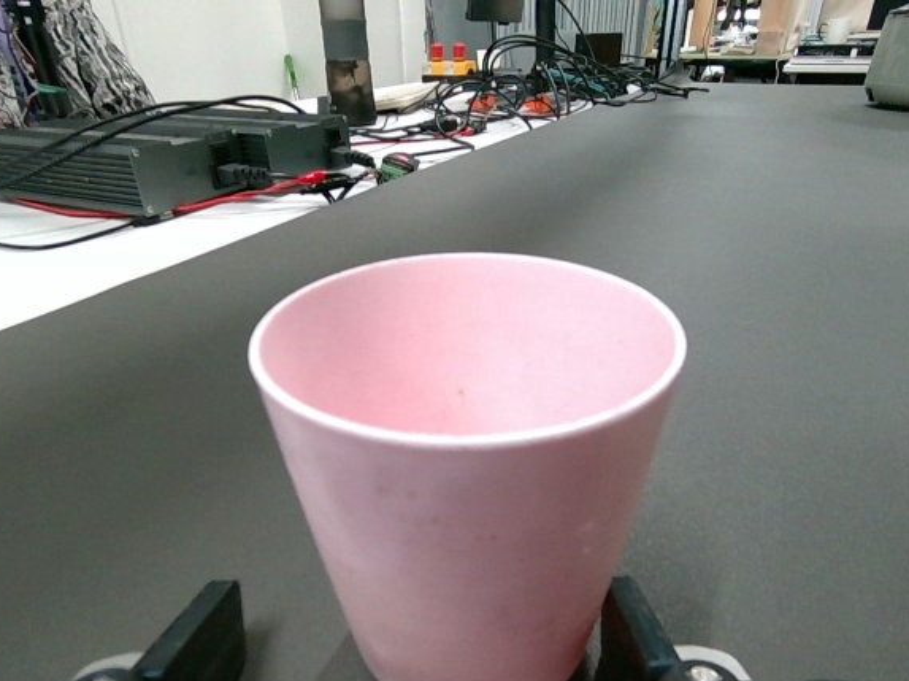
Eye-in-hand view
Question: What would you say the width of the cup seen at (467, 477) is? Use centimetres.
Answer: 6.3

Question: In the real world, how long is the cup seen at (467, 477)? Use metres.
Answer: 0.095

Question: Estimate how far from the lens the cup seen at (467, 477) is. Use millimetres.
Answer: 82

